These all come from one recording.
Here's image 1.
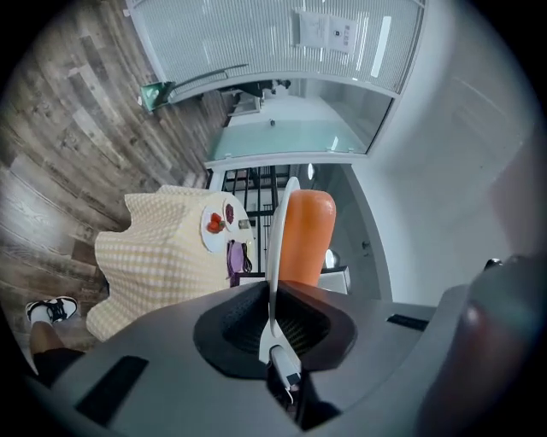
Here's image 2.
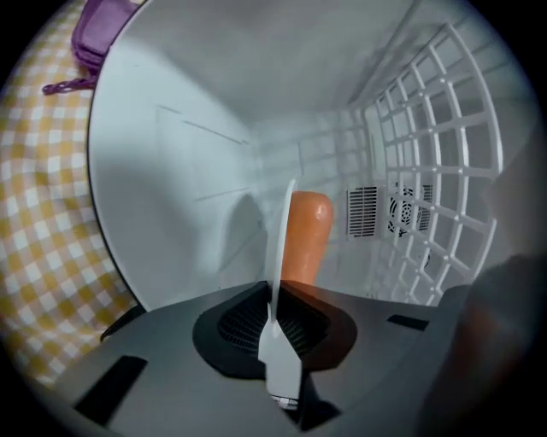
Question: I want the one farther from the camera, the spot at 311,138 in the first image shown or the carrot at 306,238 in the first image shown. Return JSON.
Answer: {"answer": "spot at 311,138 in the first image shown"}

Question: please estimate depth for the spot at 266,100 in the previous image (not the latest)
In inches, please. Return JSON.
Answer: {"answer_in": 96.4}

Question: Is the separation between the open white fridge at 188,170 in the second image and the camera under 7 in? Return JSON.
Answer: {"answer": true}

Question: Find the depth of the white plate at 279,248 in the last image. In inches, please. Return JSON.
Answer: {"answer_in": 3.8}

